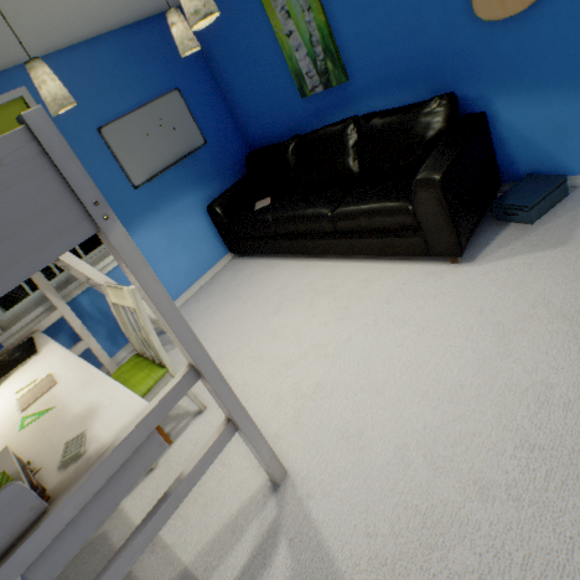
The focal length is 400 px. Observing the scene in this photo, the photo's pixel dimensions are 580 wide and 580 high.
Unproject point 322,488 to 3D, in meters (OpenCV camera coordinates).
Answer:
(0.13, 0.88, 1.91)

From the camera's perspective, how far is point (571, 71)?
2.51m

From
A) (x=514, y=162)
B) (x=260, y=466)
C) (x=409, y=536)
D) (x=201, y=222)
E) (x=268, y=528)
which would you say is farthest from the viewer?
(x=201, y=222)

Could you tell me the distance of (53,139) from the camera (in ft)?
3.71

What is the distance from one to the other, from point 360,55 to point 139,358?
9.37ft

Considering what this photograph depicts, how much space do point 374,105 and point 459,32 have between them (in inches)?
31.9

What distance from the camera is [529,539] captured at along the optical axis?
1507 mm

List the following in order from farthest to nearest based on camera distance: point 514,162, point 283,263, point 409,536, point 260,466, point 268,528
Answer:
point 283,263 → point 514,162 → point 260,466 → point 268,528 → point 409,536

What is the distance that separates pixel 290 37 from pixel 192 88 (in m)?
1.19

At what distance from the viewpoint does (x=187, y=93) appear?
3.84 metres

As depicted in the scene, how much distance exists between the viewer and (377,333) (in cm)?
256

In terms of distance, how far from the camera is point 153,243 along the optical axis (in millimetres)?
3725

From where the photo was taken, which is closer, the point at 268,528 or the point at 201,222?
the point at 268,528

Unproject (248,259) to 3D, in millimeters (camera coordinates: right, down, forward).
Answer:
(-463, -339, 4236)

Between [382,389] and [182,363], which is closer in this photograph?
[382,389]

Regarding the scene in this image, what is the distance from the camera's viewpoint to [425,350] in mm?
2313

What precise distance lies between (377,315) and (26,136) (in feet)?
7.20

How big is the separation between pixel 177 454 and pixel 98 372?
768mm

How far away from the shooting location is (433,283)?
273cm

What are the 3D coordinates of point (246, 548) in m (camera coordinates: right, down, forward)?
(-0.20, 1.11, 1.83)

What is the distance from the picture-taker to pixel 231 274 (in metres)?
4.12

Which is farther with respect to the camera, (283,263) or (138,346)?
(283,263)

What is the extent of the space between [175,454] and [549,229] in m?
2.72
